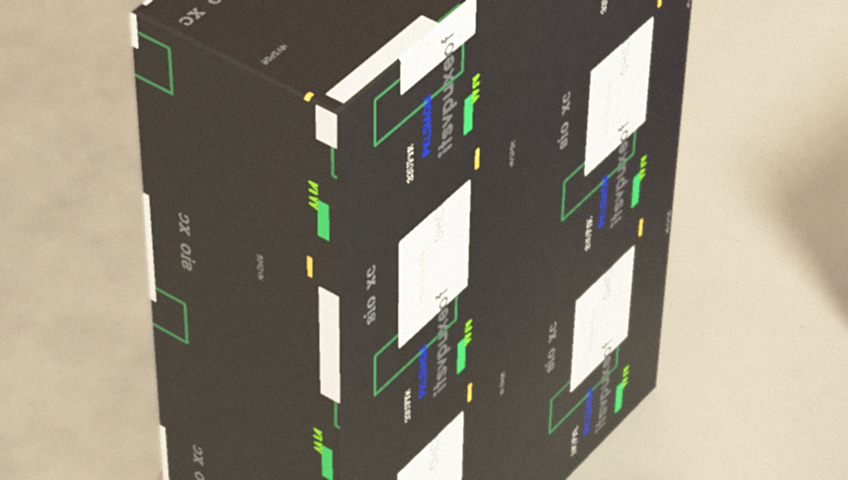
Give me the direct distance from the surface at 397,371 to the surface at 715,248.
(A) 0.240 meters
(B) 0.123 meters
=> A
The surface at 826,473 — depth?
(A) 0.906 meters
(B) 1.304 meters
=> A
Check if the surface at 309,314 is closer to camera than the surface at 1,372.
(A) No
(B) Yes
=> B
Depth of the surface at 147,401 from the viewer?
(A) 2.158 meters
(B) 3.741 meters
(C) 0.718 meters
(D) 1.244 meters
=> A
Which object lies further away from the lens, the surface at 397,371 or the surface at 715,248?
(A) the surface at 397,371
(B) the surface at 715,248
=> B
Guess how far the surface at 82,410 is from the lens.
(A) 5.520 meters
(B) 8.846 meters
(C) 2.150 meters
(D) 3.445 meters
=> C
